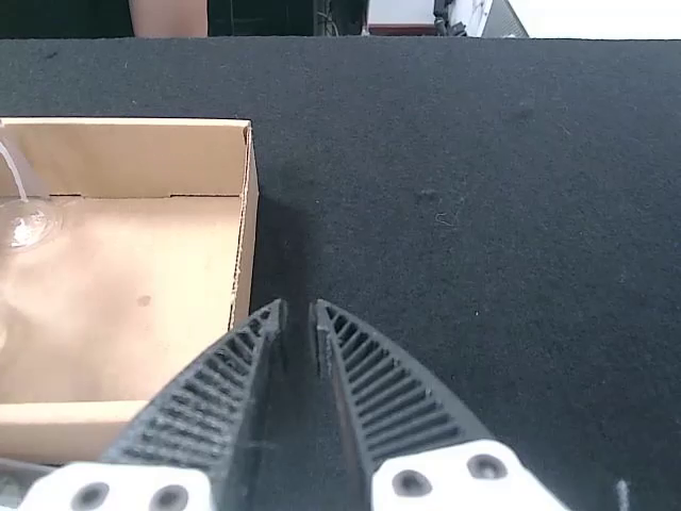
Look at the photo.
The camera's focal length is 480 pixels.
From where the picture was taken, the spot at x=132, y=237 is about 252 millimeters away.
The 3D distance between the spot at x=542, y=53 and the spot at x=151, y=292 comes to 325 millimeters.
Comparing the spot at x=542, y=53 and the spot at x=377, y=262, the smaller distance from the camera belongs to the spot at x=377, y=262.
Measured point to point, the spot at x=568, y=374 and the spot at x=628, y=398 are 25 millimeters apart.
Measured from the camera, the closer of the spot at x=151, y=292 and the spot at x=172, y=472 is the spot at x=172, y=472.
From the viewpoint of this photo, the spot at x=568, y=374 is 214 millimeters away.
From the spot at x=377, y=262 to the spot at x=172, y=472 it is 181 millimeters.
